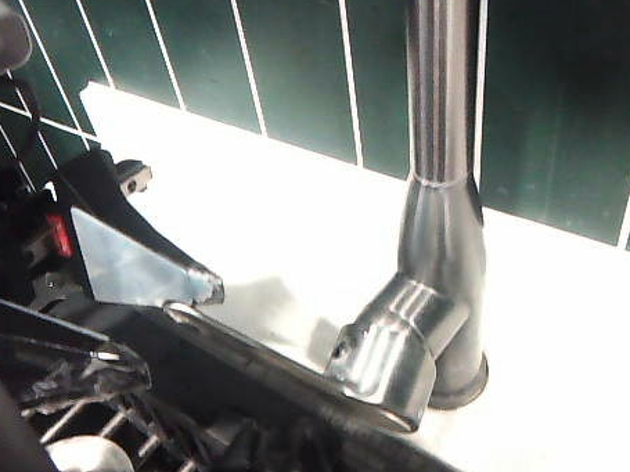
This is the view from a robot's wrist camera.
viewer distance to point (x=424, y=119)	0.22 m
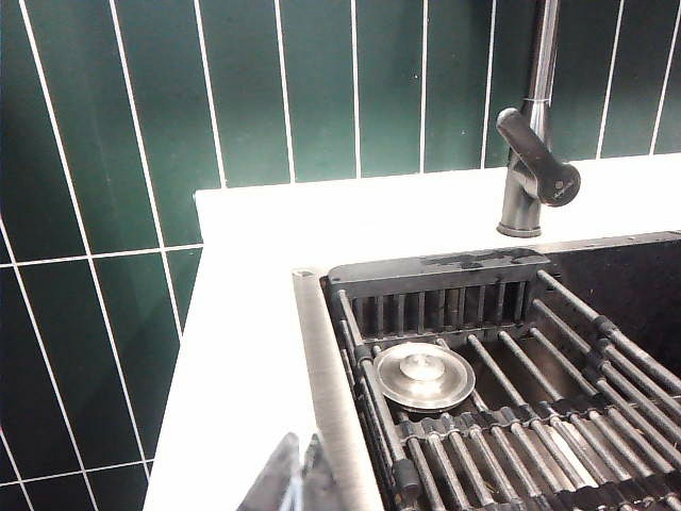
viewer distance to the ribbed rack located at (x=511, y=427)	0.37 m
